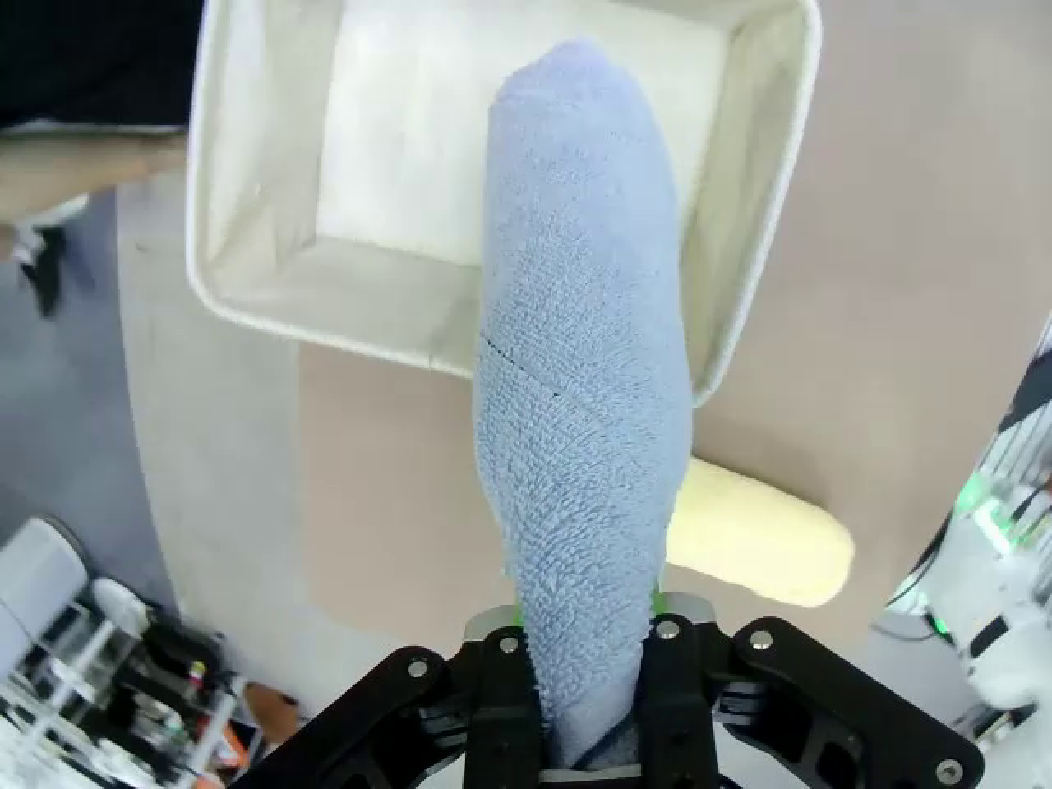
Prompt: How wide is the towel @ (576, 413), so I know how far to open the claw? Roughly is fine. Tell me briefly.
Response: 5 cm

